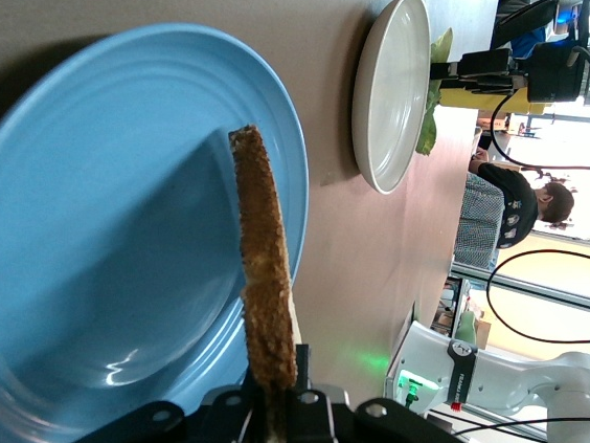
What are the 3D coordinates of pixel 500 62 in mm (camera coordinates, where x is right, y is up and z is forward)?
(239, 185, 457)

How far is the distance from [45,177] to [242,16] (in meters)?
0.138

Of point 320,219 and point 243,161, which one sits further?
point 320,219

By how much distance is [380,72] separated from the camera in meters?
0.406

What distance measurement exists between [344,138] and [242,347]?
0.214 metres

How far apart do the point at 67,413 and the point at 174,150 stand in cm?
12.0

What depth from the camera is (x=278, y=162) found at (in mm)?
261

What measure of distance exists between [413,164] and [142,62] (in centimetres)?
55.1

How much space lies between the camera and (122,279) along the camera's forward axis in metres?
0.185

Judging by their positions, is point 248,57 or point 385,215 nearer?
point 248,57

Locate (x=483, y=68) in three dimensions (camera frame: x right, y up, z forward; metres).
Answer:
(0.225, 0.182, 0.471)

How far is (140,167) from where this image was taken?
0.588 feet

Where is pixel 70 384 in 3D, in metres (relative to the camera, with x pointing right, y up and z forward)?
(-0.093, -0.067, 0.170)

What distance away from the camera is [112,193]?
170mm

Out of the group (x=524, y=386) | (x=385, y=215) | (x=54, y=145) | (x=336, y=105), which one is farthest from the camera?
(x=524, y=386)

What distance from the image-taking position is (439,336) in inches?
35.17

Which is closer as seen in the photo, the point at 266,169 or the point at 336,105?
the point at 266,169

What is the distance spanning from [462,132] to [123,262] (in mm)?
1067

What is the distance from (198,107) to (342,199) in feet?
0.761

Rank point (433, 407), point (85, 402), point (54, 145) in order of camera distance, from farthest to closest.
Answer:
point (433, 407)
point (85, 402)
point (54, 145)

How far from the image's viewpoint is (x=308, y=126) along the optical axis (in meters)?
0.313

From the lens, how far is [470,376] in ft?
2.681

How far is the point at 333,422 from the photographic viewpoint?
11.2 cm
